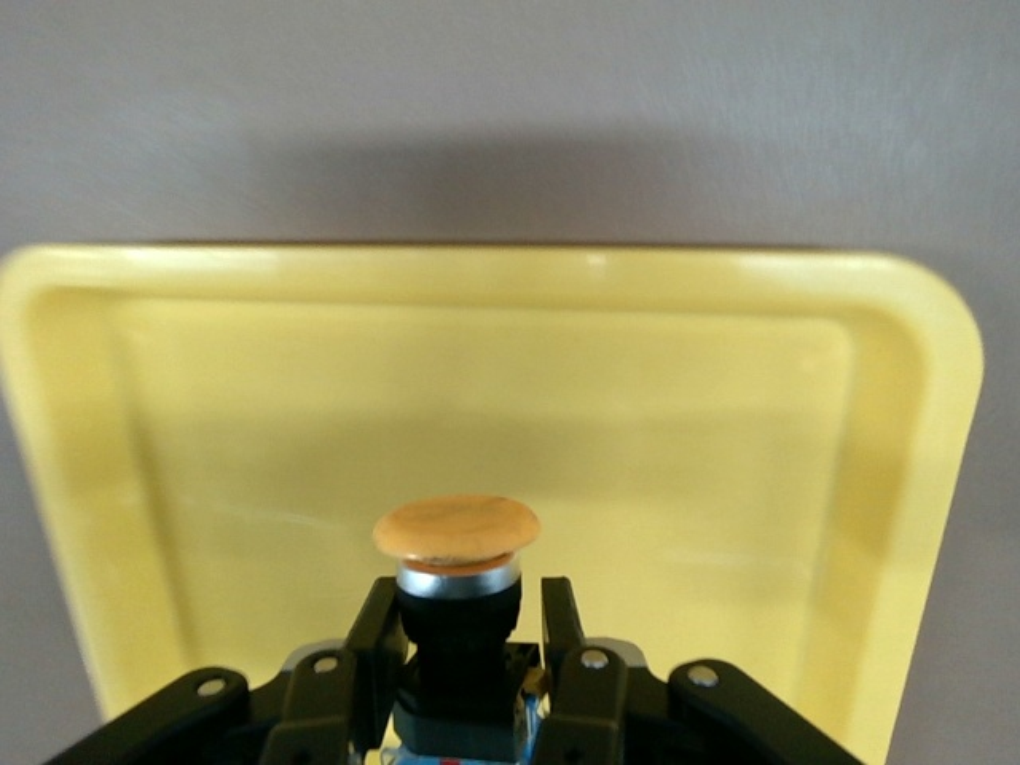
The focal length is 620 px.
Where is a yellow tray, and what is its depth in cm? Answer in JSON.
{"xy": [727, 429], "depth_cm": 21.7}
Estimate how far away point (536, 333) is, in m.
0.219
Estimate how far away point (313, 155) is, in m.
0.213
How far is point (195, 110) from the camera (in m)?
0.216
